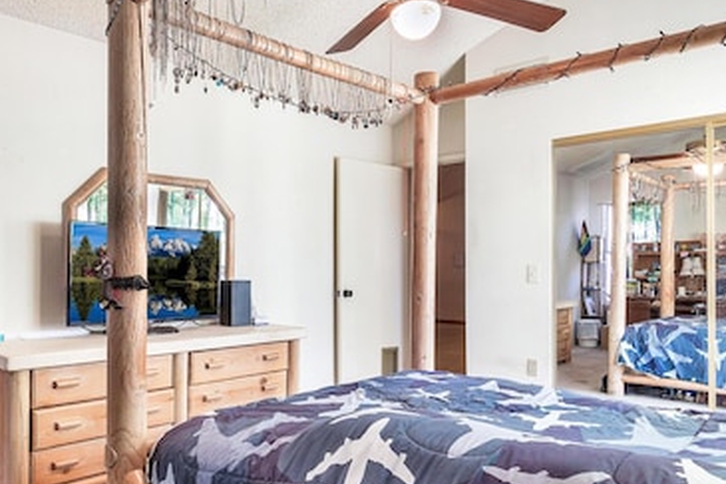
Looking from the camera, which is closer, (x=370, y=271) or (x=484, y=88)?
(x=484, y=88)

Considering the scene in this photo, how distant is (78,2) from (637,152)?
3476mm

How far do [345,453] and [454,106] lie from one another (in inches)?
177

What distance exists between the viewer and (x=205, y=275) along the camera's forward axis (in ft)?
12.8

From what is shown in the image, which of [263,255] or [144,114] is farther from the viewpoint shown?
[263,255]

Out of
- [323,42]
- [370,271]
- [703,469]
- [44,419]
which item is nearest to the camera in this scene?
[703,469]

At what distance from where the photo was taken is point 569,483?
43.7 inches

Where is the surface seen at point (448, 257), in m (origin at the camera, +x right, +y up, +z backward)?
(0.83, -0.17, -6.29)

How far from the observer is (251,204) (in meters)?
4.38

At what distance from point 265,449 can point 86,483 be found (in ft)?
6.13

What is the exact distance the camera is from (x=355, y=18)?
4273mm

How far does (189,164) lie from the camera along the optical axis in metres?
3.97

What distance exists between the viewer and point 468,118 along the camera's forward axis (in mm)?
5023

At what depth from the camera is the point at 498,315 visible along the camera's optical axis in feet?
15.7

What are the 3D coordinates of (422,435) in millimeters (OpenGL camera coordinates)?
(128, -421, -1339)

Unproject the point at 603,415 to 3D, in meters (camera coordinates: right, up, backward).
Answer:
(0.70, -0.51, -1.85)

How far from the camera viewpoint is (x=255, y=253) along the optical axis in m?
4.39

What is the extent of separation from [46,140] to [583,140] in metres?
3.43

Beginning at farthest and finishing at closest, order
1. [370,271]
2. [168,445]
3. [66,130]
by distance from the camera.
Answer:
[370,271] > [66,130] > [168,445]

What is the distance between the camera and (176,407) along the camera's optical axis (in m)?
3.16

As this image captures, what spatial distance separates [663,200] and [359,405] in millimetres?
3055

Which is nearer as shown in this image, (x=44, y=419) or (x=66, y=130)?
(x=44, y=419)

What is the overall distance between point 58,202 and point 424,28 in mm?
2274
